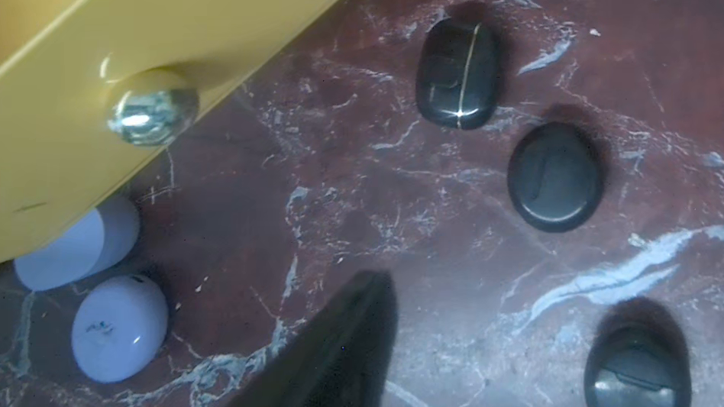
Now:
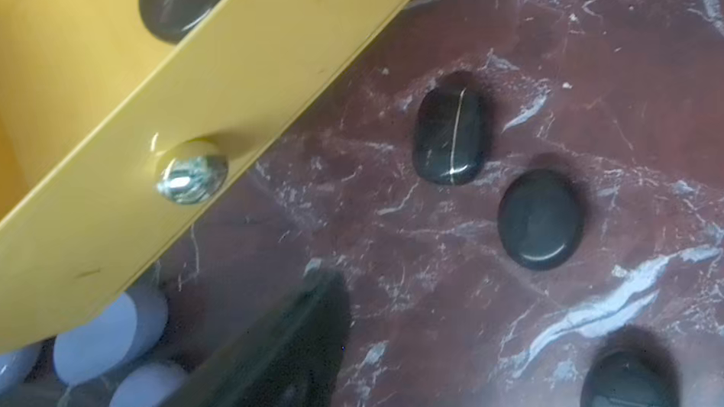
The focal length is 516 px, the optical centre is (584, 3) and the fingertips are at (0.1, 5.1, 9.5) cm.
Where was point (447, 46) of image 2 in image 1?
out of view
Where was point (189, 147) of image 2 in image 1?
[149, 78]
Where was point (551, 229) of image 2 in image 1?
[567, 189]
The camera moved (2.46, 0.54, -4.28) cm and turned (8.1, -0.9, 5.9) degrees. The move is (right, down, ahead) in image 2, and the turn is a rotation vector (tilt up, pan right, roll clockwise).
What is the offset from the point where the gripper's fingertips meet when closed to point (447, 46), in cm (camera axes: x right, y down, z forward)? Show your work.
Match in image 1: out of view, so can't triangulate
Depth ≈ 34.0 cm
Right of the camera = (x − centre x) × depth / focal length = (447 − 584) × 34.0 / 516 = -9.0 cm
Down from the camera = (y − centre y) × depth / focal length = (46 − 3) × 34.0 / 516 = 2.8 cm
Offset = (right, down, depth) − fingertips = (-9.0, 2.8, 34.0) − (0.1, 5.1, 9.5) = (-9.1, -2.3, 24.5) cm
Is that point where the fingertips would close? no
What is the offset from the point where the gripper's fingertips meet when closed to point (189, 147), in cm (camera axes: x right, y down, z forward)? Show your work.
Match in image 1: (149, 78)
Lens distortion: small, but non-square pixels can throw off triangulation
Depth ≈ 19.8 cm
Right of the camera ≈ -15.2 cm
Down from the camera ≈ 5.2 cm
Offset = (right, down, depth) − fingertips = (-15.2, 5.2, 19.8) − (0.1, 5.1, 9.5) = (-15.3, 0.1, 10.3) cm
Is that point where the fingertips would close? no
